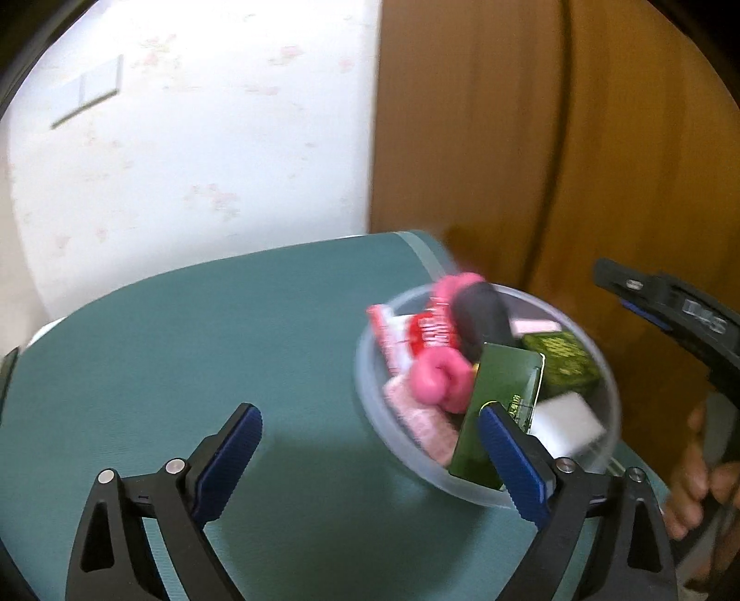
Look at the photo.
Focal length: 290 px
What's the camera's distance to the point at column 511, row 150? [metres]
approx. 0.251 metres
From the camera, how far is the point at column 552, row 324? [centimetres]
approx. 24.7 centimetres
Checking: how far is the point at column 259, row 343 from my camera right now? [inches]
approx. 10.0 inches
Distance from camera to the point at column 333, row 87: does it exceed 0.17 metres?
yes
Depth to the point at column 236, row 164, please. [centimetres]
approx. 43.5 centimetres
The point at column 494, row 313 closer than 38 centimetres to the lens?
yes
